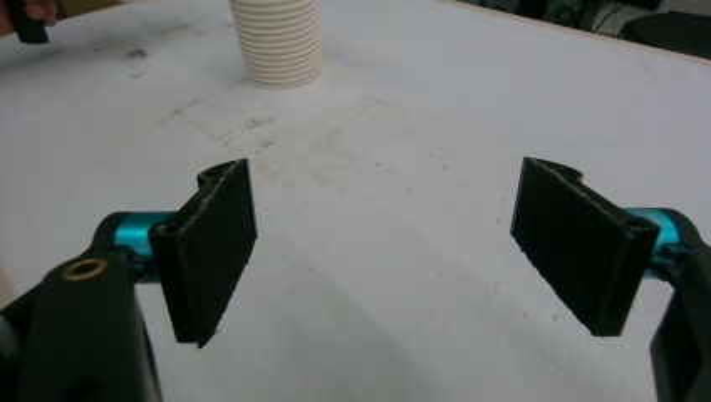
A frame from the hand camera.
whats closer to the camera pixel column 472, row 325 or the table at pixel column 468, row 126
Pixel column 472, row 325
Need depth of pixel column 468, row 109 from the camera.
29.0 centimeters
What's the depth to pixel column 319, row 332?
16.5 centimeters
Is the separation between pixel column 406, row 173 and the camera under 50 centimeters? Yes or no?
Yes
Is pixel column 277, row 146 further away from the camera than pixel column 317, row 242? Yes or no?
Yes
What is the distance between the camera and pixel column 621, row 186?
22.4 centimeters
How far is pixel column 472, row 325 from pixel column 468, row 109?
18.4 centimeters
